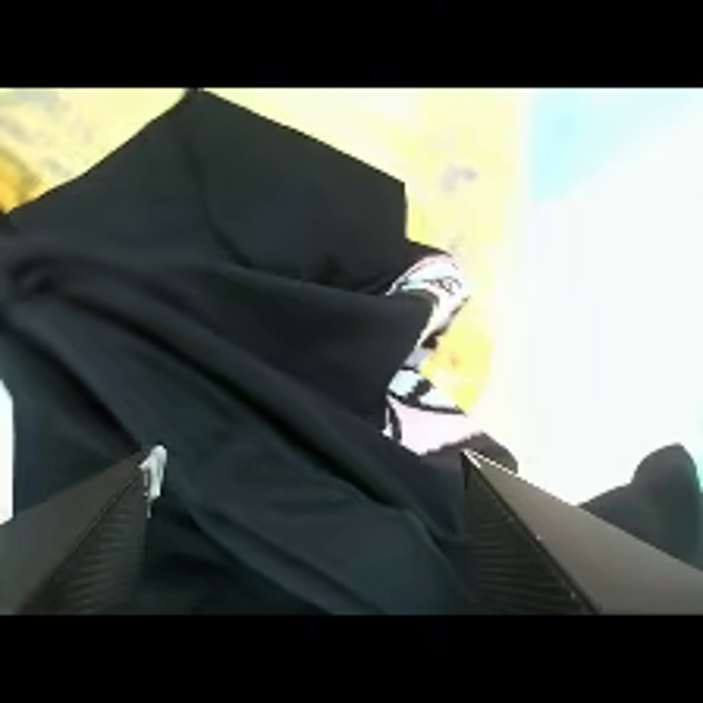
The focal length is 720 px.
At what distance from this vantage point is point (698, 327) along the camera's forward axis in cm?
45.3

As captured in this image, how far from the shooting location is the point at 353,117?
560 mm
